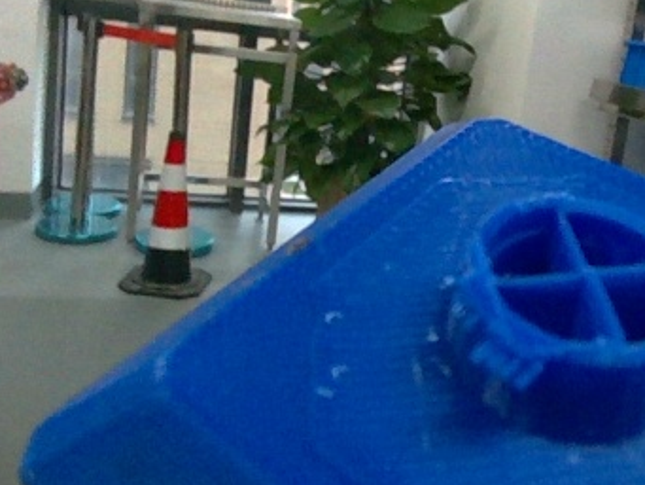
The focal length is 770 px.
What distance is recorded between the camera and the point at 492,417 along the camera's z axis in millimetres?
72

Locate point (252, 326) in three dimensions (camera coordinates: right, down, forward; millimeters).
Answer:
(-7, 8, 78)

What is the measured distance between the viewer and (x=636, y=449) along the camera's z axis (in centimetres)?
7.0

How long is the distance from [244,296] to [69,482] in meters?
0.023

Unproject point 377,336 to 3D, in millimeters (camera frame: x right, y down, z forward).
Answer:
(6, 9, 79)

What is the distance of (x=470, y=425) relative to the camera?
0.071 m

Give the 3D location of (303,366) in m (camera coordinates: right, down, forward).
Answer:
(-0.002, 0.012, 0.076)

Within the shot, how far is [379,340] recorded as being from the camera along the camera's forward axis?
7.9cm

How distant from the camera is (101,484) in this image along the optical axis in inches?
2.73

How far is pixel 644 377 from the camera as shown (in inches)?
2.72

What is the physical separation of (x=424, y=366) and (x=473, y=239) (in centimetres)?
1.6

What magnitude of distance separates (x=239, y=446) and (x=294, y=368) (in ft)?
0.034

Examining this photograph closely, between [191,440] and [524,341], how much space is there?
1.20 inches

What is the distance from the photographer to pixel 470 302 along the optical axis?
0.076m

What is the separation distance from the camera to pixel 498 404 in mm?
72

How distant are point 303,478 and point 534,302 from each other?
0.029 meters

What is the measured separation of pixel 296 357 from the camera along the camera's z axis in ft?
0.250
